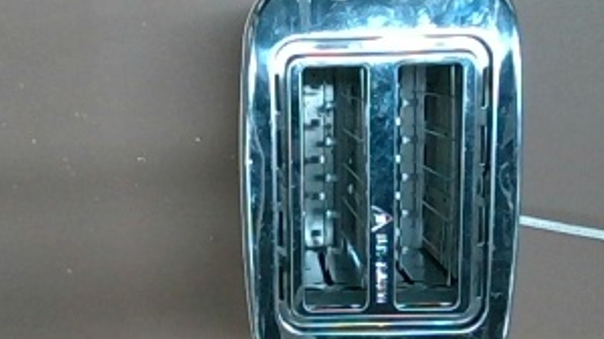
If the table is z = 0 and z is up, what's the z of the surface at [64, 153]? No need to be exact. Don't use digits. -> Zero inches.
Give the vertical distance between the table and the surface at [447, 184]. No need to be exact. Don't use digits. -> Six inches.
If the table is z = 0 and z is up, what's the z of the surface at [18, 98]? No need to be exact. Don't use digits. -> Zero inches.
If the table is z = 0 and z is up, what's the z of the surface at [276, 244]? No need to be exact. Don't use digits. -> Seven inches.
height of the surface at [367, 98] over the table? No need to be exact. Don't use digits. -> Seven inches.
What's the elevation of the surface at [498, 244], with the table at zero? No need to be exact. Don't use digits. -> Seven inches.
